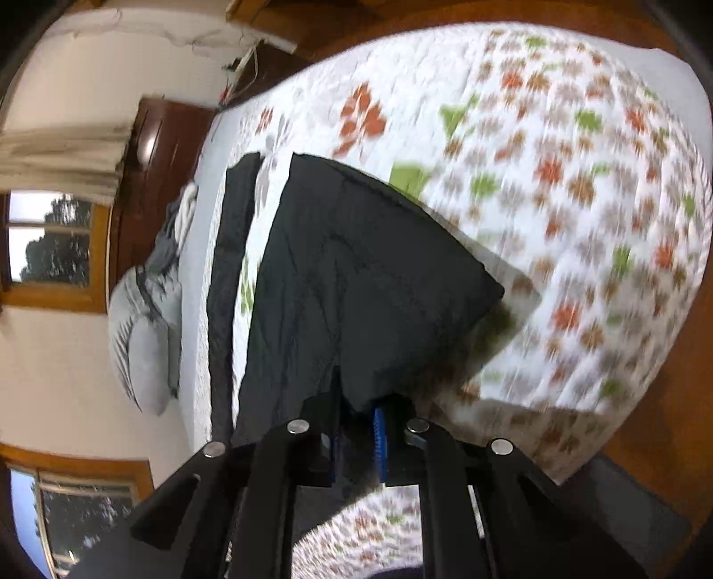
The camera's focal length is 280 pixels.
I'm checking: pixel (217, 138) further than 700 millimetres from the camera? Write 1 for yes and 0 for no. 1
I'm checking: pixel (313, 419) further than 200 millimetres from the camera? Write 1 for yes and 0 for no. 0
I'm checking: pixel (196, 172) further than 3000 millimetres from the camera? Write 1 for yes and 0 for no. 0
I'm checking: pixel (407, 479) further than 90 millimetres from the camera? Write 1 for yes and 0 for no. 0
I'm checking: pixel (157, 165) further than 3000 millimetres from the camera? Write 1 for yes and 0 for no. 0
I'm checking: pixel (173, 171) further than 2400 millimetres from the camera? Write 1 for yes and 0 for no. 0
